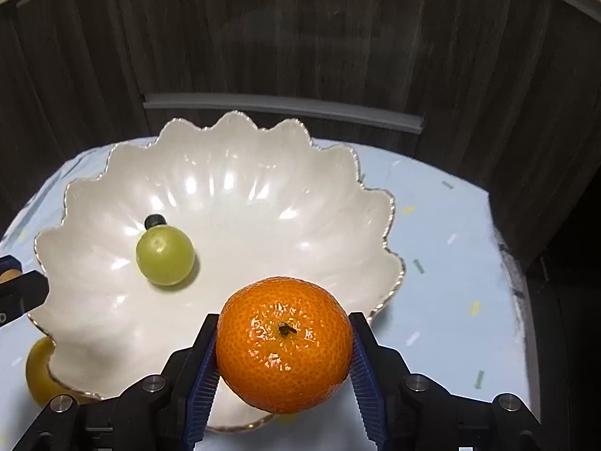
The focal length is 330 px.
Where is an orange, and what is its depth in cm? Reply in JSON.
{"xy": [283, 345], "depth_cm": 8.8}
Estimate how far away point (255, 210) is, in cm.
30.6
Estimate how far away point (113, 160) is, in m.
0.280
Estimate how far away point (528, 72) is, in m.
0.383
